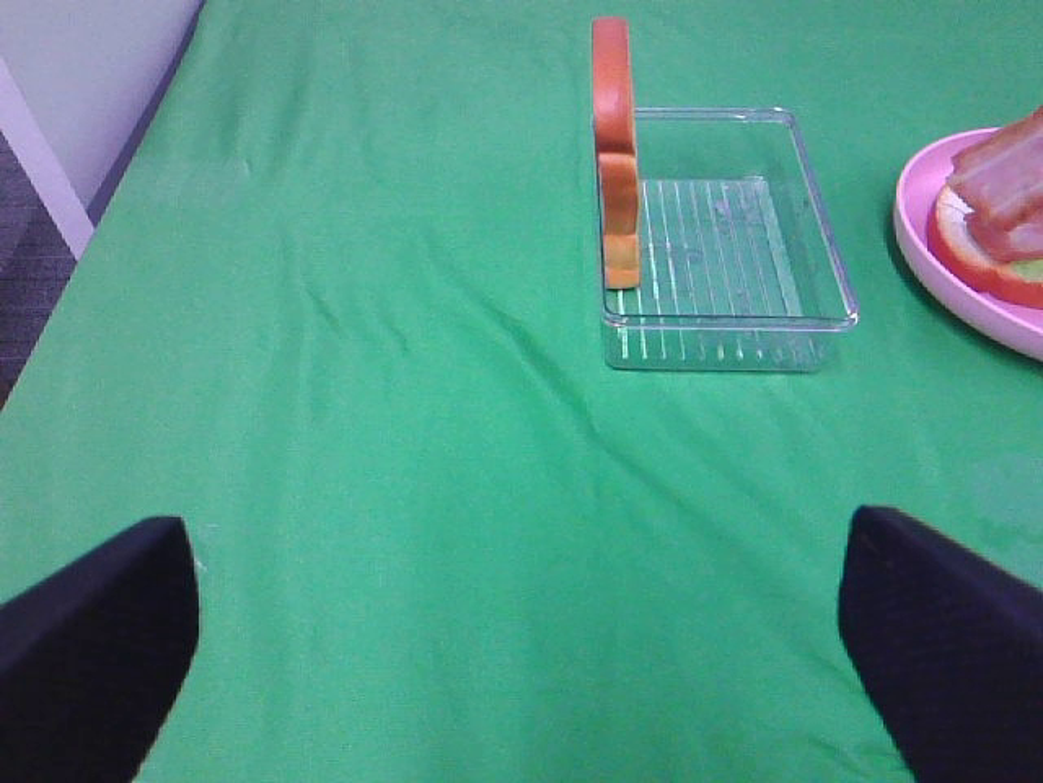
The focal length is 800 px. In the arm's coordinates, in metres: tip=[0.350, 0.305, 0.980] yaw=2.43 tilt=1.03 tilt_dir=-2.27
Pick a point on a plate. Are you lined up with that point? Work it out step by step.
Plate: at (1012, 325)
Spot straight below the gripper: below the image
Offset right in the image: about 0.271 m
Offset up in the image: about 0.238 m
Image right, in the arm's axes = (cos(yaw), sin(yaw)) = (cos(2.43), sin(2.43)) = (-0.757, 0.653)
Image up, in the arm's axes = (-sin(yaw), cos(yaw)) = (-0.653, -0.757)
Move = offset right * image right + offset up * image up = 0.271 * (-0.757, 0.653) + 0.238 * (-0.653, -0.757) = (-0.361, -0.003) m
Goal = tip + move = (0.350, 0.305) + (-0.361, -0.003) = (-0.011, 0.302) m
Length of the move = sqrt((-0.361)^2 + (-0.003)^2) = 0.361 m
Lined up (within 0.02 m)? 0.361 >= 0.02, so no
